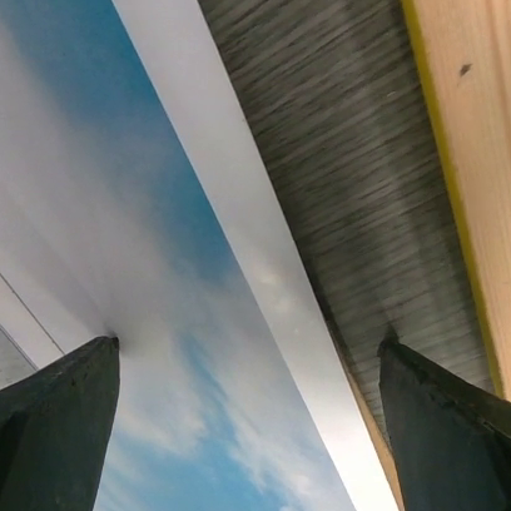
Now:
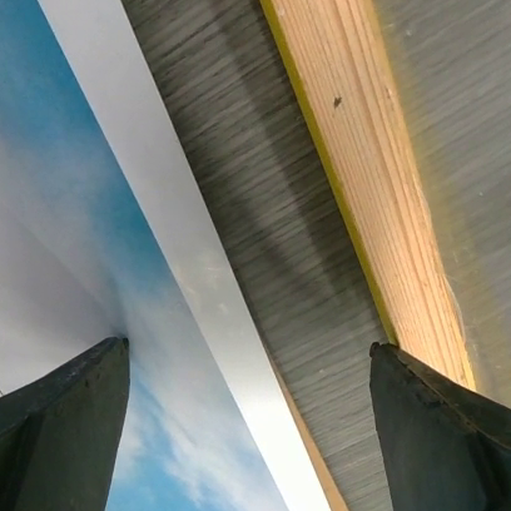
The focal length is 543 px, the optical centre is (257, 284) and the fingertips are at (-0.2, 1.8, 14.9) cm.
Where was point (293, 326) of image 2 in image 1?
[371, 323]
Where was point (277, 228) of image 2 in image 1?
[363, 215]
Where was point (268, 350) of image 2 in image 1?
[340, 347]
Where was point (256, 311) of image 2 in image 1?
[328, 305]
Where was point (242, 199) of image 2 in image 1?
[321, 183]
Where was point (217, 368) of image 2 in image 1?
[283, 361]
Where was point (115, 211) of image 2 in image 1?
[178, 192]
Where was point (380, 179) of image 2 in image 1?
[504, 169]
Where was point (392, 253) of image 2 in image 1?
[505, 257]
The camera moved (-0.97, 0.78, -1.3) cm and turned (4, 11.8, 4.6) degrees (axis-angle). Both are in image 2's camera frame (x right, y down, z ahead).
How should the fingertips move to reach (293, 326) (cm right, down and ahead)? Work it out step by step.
Match in image 1: (371, 323)
Lens distortion: small
With the camera's turn undone = (371, 323) rotated by (-4, -11.8, -4.6) degrees = (262, 355)
Parallax in x = 262 - 293 = -31 px
Pixels from centre = 262 - 257 = 5 px
Depth = (focal length * move right - pixels from centre * move ahead) / parallax = (543 * (-0.97) - 5 * (-1.3)) / (-31) = (-526.71 - (-6.5)) / (-31) = -520.21 / (-31) = 16.8 cm
Right of the camera = (x - centre x) * depth / focal length = (293 - 257) * 16.8 / 543 = 1.1 cm
Down from the camera = (y - centre y) * depth / focal length = (326 - 284) * 16.8 / 543 = 1.3 cm
From the fingertips = (right, down, depth) - fingertips = (1.1, 1.3, 16.8) - (-0.2, 1.8, 14.9) = (1.3, -0.5, 1.9) cm
Is that point where the fingertips would close? no
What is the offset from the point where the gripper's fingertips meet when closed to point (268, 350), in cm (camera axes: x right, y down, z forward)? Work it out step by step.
Match in image 1: (340, 347)
Lens distortion: small
With the camera's turn undone = (340, 347) rotated by (-4, -11.8, -4.6) degrees = (234, 383)
Parallax in x = 234 - 268 = -34 px
Pixels from centre = 234 - 257 = -23 px
Depth = (focal length * move right - pixels from centre * move ahead) / parallax = (543 * (-0.97) - (-23) * (-1.3)) / (-34) = (-526.71 - 29.9) / (-34) = -556.61 / (-34) = 16.4 cm
Right of the camera = (x - centre x) * depth / focal length = (268 - 257) * 16.4 / 543 = 0.3 cm
Down from the camera = (y - centre y) * depth / focal length = (350 - 284) * 16.4 / 543 = 2.0 cm
From the fingertips = (right, down, depth) - fingertips = (0.3, 2.0, 16.4) - (-0.2, 1.8, 14.9) = (0.5, 0.2, 1.5) cm
Is that point where the fingertips would close? maybe
